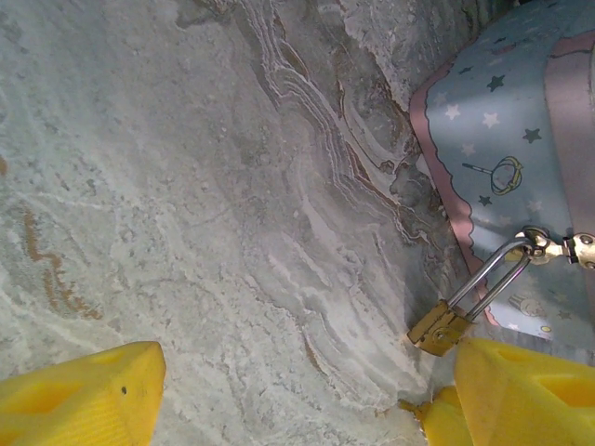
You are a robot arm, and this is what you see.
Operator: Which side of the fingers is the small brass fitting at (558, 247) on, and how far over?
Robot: Right by 0.115 metres.
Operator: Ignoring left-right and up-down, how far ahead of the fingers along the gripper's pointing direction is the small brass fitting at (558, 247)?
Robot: About 0.077 metres.
